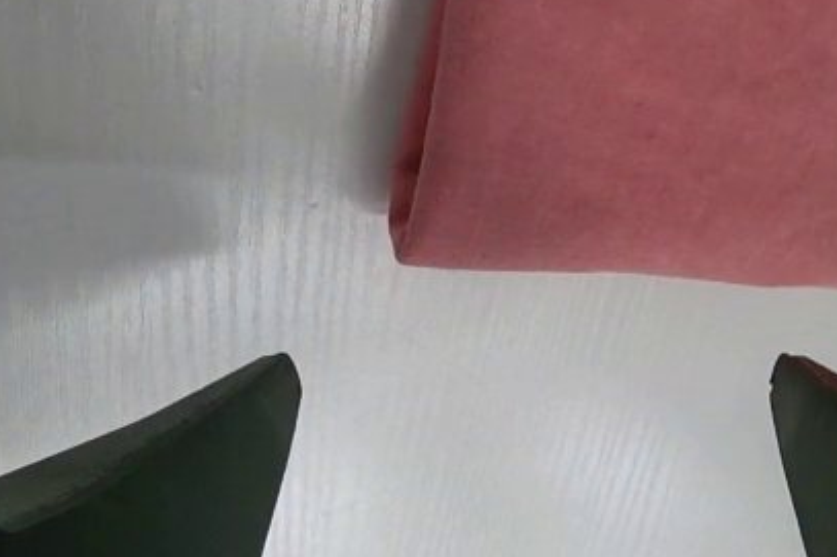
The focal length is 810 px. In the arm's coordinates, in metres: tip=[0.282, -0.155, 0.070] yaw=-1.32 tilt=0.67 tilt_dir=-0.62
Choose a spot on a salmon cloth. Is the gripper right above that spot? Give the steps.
Salmon cloth: pixel (778, 29)
Spot straight below the gripper: (402, 255)
Error right in the picture ≈ 0.096 m
Error up in the picture ≈ 0.047 m
Picture right, in the arm's axes = (cos(yaw), sin(yaw)) = (cos(-1.32), sin(-1.32)) = (0.248, -0.969)
Picture up, in the arm's axes = (-sin(yaw), cos(yaw)) = (0.969, 0.248)
Move = error right × picture right + error up × picture up = 0.096 × (0.248, -0.969) + 0.047 × (0.969, 0.248) = (0.069, -0.081) m
Goal = tip + move = (0.282, -0.155) + (0.069, -0.081) = (0.351, -0.236) m
Distance to move = √(0.069² + (-0.081)²) = 0.106 m
Lined up (within 0.02 m)? 0.106 ≥ 0.02, so no
